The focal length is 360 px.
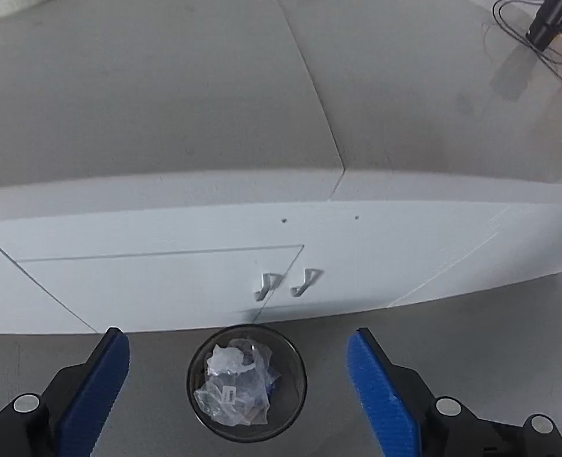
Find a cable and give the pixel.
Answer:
(501, 19)

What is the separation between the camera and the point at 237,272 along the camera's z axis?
55.3cm

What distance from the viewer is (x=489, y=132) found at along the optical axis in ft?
1.30

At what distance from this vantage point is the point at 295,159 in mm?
292

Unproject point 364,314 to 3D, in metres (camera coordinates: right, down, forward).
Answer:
(0.269, 0.269, 1.093)

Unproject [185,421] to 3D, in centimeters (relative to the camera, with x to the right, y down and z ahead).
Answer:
(-24.6, 51.9, 84.1)

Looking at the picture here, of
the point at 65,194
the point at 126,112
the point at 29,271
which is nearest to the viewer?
the point at 65,194

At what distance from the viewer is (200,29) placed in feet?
1.18

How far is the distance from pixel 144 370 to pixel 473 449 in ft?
3.20

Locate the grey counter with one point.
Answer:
(139, 93)

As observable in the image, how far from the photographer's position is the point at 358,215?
17.16 inches

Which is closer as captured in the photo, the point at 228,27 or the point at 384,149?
the point at 384,149

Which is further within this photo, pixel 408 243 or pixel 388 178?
pixel 408 243

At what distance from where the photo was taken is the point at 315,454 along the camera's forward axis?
870mm

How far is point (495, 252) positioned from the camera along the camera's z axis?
2.395 ft

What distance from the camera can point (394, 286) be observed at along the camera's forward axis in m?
0.83

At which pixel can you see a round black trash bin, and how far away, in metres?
[246, 383], 0.751 metres

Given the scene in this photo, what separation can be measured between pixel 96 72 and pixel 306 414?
960 millimetres

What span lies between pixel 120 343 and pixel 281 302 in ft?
2.23

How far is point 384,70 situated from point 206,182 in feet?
0.89
